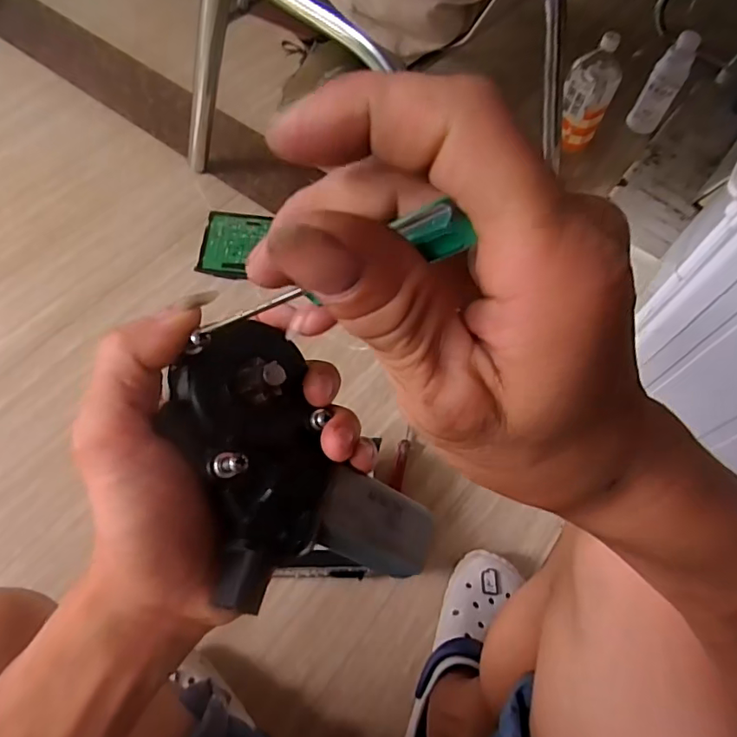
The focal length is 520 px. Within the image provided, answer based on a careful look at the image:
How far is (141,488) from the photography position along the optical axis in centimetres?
18.5

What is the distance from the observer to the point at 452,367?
0.123 meters

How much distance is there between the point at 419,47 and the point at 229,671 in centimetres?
76.7

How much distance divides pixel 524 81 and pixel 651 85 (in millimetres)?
239

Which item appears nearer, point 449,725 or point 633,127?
point 449,725

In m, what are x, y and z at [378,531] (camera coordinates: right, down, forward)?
(0.004, 0.072, 0.232)

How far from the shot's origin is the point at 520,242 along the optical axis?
104 mm

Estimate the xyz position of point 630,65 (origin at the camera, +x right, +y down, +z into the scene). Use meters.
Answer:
(0.615, -0.710, 1.222)

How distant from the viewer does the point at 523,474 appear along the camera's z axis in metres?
0.138

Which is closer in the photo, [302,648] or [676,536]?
[676,536]

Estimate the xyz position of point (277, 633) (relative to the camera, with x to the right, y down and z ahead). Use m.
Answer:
(-0.112, 0.329, 0.648)

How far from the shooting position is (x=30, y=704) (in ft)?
0.639

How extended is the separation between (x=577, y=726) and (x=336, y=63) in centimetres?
89.2

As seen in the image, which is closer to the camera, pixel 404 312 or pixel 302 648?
pixel 404 312

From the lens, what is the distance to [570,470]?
0.141m

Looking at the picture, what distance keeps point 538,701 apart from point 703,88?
110.1cm

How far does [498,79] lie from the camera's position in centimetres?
111.0

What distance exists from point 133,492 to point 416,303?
0.130 m

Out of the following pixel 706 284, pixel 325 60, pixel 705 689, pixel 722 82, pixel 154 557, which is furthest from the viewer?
pixel 722 82

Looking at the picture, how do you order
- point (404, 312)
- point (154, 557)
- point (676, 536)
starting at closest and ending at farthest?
point (404, 312), point (676, 536), point (154, 557)

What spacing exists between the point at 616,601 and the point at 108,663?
0.793 ft

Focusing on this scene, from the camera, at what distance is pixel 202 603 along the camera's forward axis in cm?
20.5

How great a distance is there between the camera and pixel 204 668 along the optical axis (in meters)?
0.592
